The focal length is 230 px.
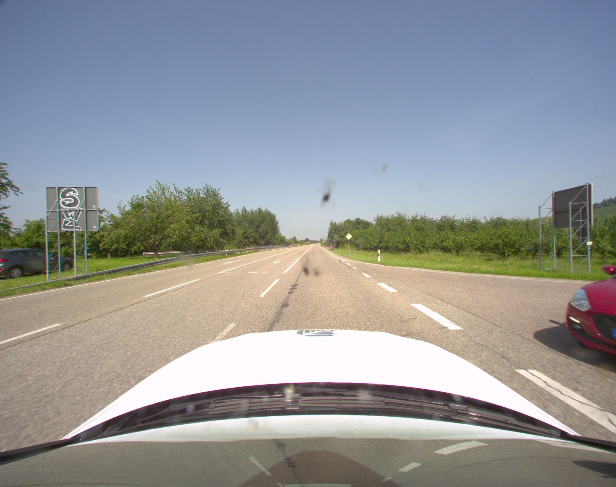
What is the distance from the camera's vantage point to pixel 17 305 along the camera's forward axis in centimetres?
586

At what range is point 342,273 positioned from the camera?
11.4m

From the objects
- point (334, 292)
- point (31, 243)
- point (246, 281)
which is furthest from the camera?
point (31, 243)

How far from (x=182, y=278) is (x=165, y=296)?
356 cm

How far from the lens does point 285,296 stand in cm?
656

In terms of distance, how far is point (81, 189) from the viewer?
11172mm

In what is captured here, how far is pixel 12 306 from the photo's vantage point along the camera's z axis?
582cm

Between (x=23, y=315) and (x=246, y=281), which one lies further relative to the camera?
(x=246, y=281)

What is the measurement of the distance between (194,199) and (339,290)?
29100mm

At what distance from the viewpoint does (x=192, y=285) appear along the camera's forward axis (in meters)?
8.38

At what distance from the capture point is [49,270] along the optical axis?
13030 mm

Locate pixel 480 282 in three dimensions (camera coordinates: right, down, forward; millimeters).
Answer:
(6287, 1495, 8632)

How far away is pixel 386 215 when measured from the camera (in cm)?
6204

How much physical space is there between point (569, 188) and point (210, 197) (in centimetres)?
3509

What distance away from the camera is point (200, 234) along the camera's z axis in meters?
27.7

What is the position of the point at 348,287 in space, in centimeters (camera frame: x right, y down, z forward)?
(124, 151, 787)

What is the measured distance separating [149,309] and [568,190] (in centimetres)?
1733

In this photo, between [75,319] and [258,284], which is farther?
[258,284]

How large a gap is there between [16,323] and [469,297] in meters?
10.3

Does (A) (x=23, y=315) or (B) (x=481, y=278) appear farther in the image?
(B) (x=481, y=278)

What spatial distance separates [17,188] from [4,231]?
347 centimetres

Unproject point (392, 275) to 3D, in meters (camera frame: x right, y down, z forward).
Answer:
(3.70, 1.51, 10.67)

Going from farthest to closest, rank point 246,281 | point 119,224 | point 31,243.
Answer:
point 31,243, point 119,224, point 246,281
